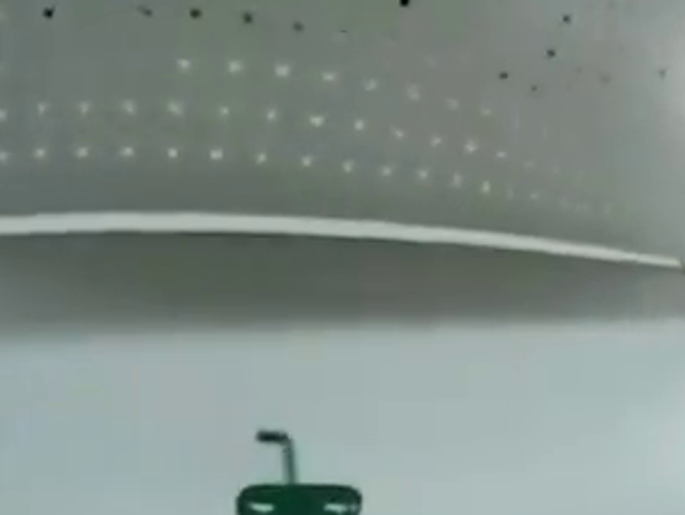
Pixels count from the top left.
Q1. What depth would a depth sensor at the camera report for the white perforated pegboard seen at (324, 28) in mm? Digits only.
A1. 237

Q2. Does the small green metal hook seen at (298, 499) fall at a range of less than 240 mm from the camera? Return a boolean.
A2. True

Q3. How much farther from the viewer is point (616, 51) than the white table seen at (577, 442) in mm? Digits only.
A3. 58

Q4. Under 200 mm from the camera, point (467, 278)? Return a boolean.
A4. False

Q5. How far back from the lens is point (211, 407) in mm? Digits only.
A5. 193

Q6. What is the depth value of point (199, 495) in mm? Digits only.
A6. 160

